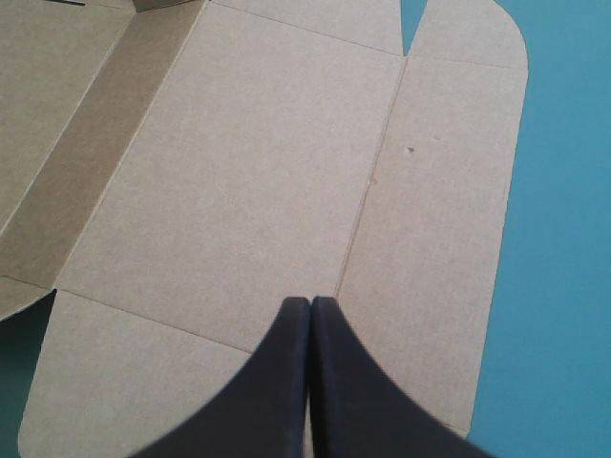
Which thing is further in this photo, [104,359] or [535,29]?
[535,29]

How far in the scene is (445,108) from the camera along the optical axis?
1.107 ft

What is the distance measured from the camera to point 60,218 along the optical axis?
304 millimetres

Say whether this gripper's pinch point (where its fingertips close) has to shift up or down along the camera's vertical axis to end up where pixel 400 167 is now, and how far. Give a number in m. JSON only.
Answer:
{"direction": "up", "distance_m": 0.059}

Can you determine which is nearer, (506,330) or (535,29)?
(506,330)

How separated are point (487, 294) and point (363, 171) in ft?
0.355

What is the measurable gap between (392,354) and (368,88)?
0.186 meters

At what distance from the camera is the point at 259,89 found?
0.346 metres

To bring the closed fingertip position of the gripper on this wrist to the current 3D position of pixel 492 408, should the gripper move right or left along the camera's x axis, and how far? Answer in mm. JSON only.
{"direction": "right", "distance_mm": 101}

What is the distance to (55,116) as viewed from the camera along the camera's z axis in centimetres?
33.7

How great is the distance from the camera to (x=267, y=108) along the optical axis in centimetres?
33.9

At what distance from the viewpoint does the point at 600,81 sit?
1.124 feet

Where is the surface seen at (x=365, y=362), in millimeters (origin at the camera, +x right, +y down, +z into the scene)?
(11, 29, 87)

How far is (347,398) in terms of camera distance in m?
0.075

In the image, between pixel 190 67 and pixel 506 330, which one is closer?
pixel 506 330

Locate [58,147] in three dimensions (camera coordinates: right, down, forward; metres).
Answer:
(-0.169, -0.041, 0.327)

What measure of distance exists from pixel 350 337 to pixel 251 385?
26 mm

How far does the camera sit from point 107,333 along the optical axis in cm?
28.0

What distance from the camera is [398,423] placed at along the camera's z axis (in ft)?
0.224

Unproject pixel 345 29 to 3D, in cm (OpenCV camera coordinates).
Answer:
(3.1, -13.7, 36.6)

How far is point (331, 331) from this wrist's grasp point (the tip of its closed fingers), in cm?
2.5

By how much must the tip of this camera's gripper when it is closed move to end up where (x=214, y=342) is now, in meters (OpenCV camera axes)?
(-0.053, 0.046, 0.151)

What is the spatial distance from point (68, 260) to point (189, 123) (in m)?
0.119

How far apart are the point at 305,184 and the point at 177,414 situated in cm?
15.5

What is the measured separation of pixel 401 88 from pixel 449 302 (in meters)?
0.158
